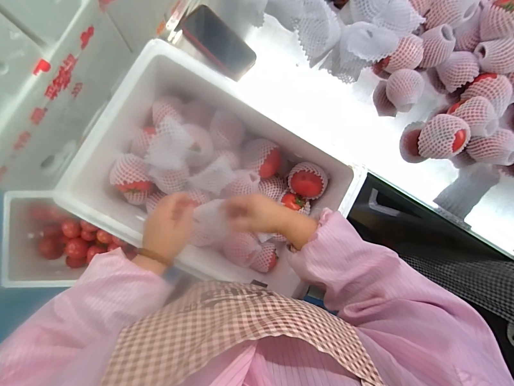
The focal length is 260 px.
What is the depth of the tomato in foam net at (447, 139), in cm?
58.1
